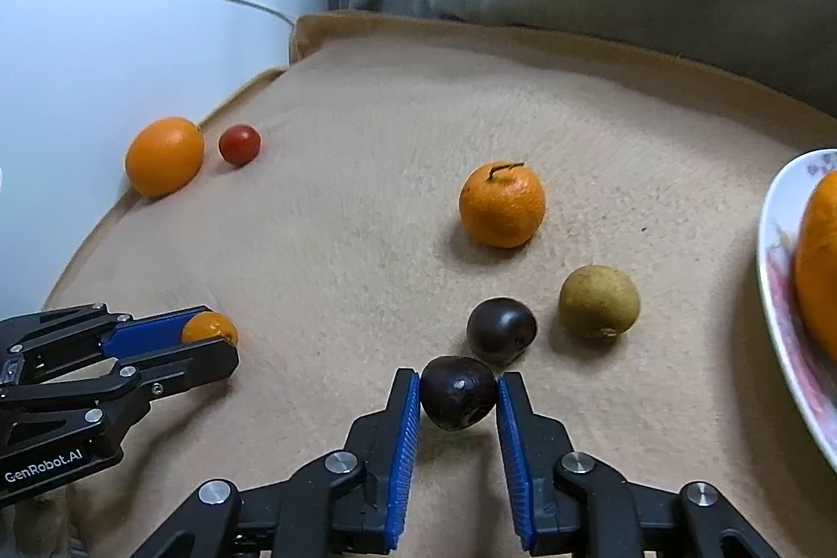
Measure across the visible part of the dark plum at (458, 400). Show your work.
True span: about 2.2 cm
Endpoints: (458, 355), (458, 430)
Apparent span = 430 - 355 = 75 px
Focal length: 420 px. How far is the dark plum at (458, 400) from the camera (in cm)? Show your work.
Distance from the camera = focal length * true span / apparent span = 420 * 2.2 / 75 = 12.3 cm
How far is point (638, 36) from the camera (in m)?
0.214
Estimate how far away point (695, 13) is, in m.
0.172
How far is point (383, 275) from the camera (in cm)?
18.6
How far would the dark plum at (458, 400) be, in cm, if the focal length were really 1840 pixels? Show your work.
Distance from the camera = focal length * true span / apparent span = 1840 * 2.2 / 75 = 54.0 cm
